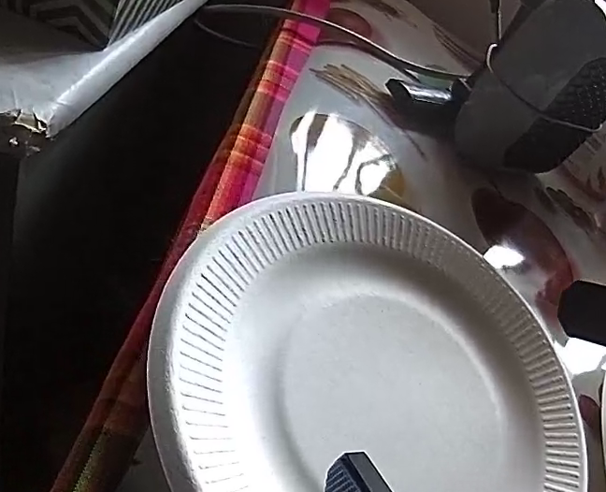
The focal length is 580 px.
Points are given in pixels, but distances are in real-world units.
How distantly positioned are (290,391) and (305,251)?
5.6cm

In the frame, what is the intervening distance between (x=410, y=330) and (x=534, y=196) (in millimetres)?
211

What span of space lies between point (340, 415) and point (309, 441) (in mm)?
16

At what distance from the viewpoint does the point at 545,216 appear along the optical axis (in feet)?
1.198

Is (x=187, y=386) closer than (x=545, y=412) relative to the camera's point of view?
Yes

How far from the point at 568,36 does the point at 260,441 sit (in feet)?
0.845

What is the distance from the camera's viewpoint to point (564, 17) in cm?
27.1

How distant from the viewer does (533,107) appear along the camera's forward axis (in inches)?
11.86

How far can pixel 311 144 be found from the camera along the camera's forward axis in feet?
0.914

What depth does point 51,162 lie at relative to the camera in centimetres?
30.3

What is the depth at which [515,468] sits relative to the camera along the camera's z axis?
198mm

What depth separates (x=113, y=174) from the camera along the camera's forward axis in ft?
1.432

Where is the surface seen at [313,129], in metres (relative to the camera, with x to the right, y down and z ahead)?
(0.007, -0.059, 0.289)

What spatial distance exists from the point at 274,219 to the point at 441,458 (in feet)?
0.340

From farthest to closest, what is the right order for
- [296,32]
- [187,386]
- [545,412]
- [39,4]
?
[296,32] → [39,4] → [545,412] → [187,386]

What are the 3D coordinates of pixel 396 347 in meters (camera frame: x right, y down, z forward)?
(0.035, 0.036, 0.209)

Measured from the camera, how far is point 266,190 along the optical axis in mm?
244

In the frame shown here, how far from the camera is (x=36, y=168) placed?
28.9 cm

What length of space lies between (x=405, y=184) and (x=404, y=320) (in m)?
0.100

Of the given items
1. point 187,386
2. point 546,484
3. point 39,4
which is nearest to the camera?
point 187,386

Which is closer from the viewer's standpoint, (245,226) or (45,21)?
(245,226)

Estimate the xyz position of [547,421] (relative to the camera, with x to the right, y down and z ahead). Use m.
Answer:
(0.103, 0.066, 0.212)
